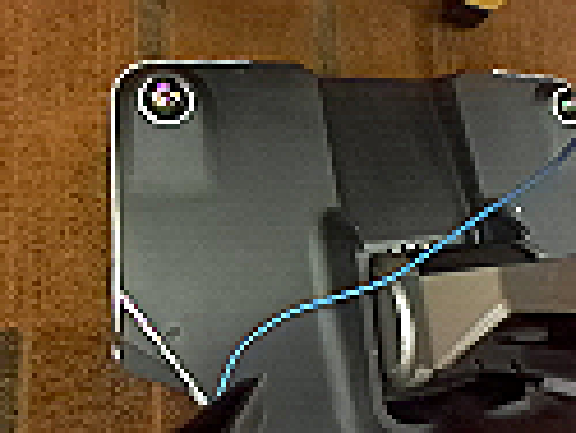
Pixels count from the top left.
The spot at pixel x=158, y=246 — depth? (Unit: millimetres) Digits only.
406
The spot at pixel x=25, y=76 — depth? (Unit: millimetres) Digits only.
690
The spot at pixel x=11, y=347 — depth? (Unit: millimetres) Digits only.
637
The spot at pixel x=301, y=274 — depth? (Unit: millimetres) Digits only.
412
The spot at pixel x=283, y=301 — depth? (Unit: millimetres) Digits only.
402
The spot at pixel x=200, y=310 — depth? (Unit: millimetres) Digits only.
394
